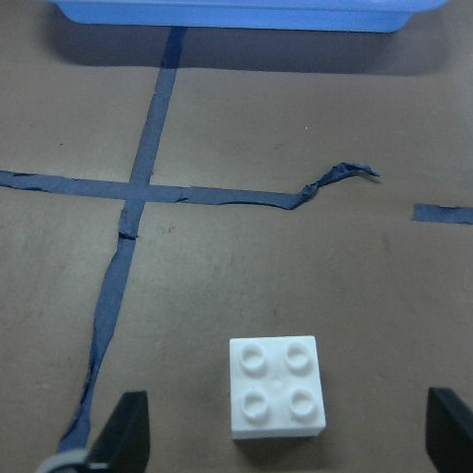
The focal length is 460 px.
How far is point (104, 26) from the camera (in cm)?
28.7
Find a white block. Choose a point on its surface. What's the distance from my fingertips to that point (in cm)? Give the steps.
Where the fingertips would meet: pixel (286, 404), depth ≈ 16.0 cm
White block: pixel (276, 399), depth ≈ 15.4 cm
Forward = object depth − fingertip depth = 15.4 − 16.0 = -0.6 cm
Right of the fingertips ≈ -0.4 cm
Down from the fingertips ≈ -0.4 cm
Distance = √(forward² + right² + down²) = √((-0.6)² + (-0.4)² + (-0.4)²) = 0.8 cm
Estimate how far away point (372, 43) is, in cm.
28.4
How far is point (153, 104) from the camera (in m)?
0.25
